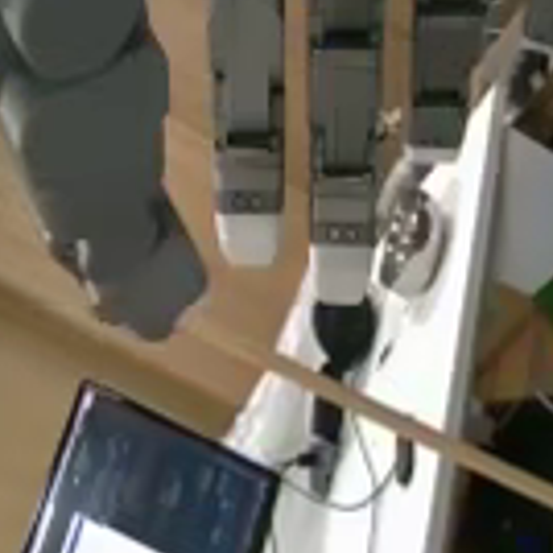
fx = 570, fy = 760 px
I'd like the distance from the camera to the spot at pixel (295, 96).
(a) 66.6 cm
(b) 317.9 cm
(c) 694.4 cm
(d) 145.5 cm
b
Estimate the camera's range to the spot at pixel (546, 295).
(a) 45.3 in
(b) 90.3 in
a
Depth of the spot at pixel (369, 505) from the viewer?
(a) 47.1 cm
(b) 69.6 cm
b
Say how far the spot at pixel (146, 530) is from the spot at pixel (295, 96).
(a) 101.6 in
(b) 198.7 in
a
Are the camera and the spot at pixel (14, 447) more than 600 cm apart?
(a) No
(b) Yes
a
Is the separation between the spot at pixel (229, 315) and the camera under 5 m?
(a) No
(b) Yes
b
